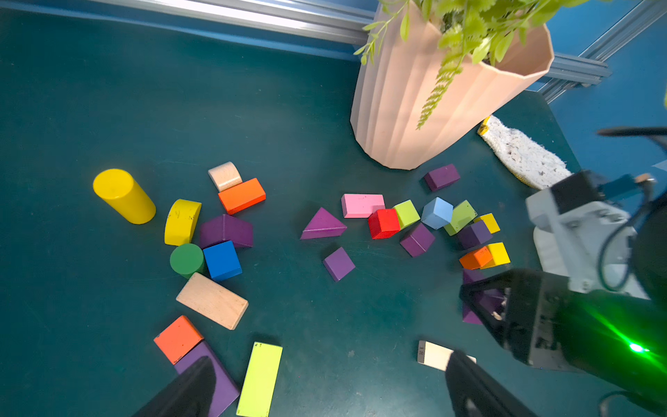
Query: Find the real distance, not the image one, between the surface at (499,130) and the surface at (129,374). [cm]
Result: It's about 66.5 cm.
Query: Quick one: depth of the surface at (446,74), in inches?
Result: It's about 7.1 in away.
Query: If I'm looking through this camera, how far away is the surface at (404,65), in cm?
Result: Depth: 23.5 cm.
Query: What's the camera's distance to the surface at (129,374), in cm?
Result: Approximately 21.5 cm.
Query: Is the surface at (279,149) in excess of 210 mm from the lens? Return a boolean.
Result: true
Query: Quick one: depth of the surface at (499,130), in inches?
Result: 18.6 in, roughly.
